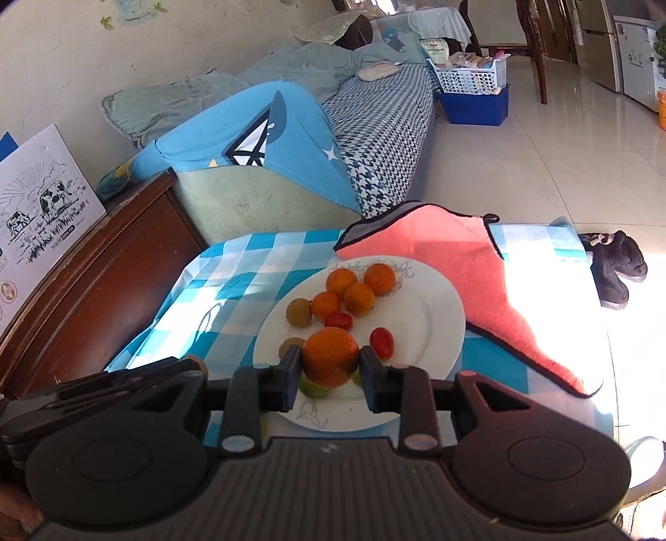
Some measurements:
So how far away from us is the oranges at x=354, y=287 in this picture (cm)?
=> The camera is 29.7cm from the oranges at x=354, y=287.
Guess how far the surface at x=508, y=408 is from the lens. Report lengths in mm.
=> Close to 67mm.
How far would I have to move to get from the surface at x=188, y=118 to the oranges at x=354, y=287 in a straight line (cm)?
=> About 73.7cm, straight-line.
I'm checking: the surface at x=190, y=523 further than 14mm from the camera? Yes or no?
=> Yes
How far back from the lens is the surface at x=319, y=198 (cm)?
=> Maybe 43.8cm.
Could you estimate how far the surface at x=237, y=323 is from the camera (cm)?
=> Estimated at 37.4cm.
